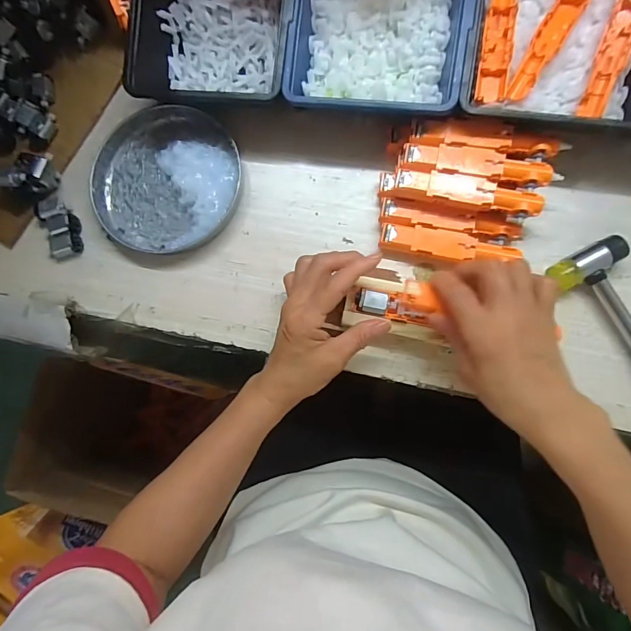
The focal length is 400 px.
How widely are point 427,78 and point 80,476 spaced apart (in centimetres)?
95.0

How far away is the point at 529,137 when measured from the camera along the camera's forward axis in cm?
33.3

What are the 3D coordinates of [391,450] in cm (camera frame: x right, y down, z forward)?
(15.5, 27.3, 81.8)

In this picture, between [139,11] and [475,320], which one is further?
[139,11]

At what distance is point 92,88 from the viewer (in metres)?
0.421

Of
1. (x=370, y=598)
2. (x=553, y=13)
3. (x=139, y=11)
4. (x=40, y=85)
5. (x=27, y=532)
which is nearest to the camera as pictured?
(x=370, y=598)

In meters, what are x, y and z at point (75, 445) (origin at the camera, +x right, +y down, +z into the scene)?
(-0.498, 0.270, 0.835)

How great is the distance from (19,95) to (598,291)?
572 mm

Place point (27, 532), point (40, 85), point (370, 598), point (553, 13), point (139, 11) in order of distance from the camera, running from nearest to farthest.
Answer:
point (370, 598) → point (553, 13) → point (139, 11) → point (40, 85) → point (27, 532)

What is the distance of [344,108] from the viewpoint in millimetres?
336

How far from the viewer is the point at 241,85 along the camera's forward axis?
0.390m

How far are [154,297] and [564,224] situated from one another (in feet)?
1.257

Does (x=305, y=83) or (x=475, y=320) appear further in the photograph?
(x=305, y=83)

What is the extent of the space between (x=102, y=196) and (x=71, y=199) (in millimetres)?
31

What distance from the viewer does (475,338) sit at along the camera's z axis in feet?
0.879

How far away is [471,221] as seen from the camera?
348mm

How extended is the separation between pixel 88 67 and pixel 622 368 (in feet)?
1.915

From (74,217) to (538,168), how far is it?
1.408ft

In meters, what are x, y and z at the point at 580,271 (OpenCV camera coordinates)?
(0.218, -0.036, 0.331)

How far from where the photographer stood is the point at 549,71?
338mm

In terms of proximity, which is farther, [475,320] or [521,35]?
[521,35]

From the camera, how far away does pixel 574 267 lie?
13.00 inches

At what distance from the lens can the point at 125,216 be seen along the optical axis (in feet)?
1.305
